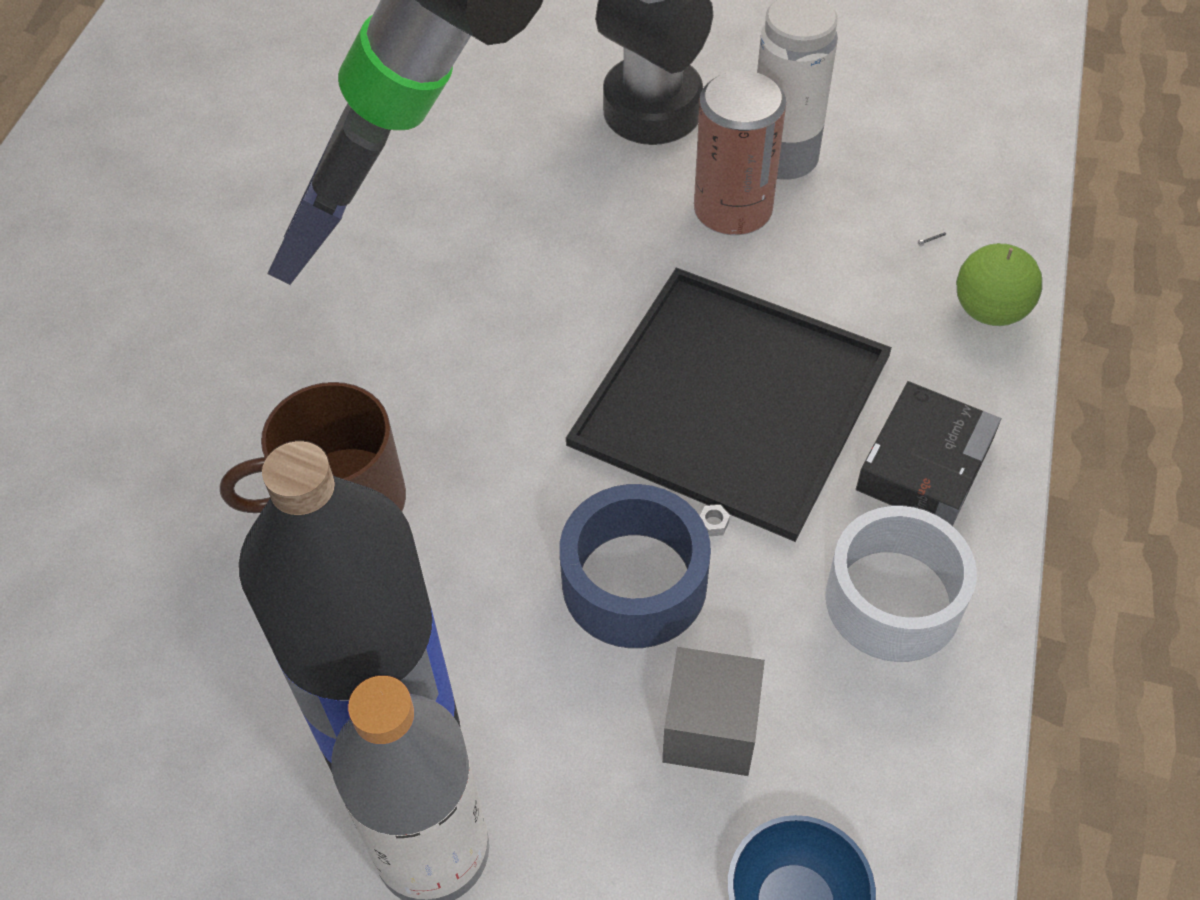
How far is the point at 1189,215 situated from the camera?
6.446 ft

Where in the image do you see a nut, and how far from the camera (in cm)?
(718, 514), 95.5 cm

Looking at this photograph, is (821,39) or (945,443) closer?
(945,443)

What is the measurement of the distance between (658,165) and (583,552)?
1.306 ft

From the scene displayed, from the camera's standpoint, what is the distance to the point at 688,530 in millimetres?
898

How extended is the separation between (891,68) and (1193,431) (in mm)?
793

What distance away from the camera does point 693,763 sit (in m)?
0.849

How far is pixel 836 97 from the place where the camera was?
3.960 ft

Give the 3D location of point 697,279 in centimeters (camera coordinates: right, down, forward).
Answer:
(7.7, -13.6, 107.3)

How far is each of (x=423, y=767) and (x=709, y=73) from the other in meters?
0.768

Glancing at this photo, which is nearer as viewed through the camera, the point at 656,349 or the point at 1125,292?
the point at 656,349

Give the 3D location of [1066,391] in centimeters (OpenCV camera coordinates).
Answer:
(61.8, -7.7, 178.8)

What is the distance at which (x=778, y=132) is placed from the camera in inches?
40.77

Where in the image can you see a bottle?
(411, 791)

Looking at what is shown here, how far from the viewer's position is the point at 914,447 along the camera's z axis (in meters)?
0.956

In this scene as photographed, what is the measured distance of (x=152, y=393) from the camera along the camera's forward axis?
3.381 feet

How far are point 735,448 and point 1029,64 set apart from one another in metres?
0.514

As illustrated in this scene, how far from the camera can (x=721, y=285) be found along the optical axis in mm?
1069

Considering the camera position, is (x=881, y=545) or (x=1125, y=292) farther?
(x=1125, y=292)
